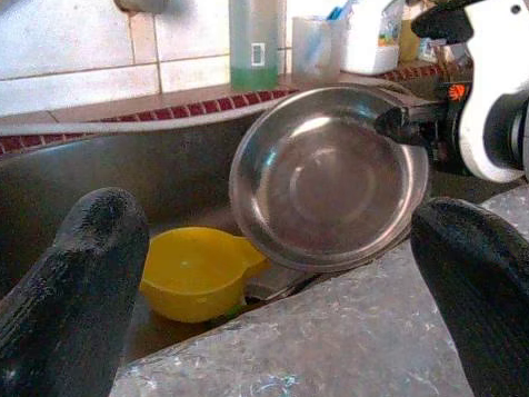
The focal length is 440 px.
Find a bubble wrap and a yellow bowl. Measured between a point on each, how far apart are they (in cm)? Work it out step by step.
Bubble wrap: pixel (338, 378), depth ≈ 14.0 cm
Yellow bowl: pixel (198, 267), depth ≈ 41.2 cm
Gap in the image plane ≈ 7.9 cm
Depth gap = 41.2 − 14.0 = 27.2 cm
Total distance = √(gap in the image plane² + depth gap²) = √(7.9² + 27.2²) = 28.3 cm
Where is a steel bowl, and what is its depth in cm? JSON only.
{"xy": [326, 192], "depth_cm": 38.9}
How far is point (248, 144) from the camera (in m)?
0.394
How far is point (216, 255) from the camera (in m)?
0.424
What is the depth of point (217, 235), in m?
0.439
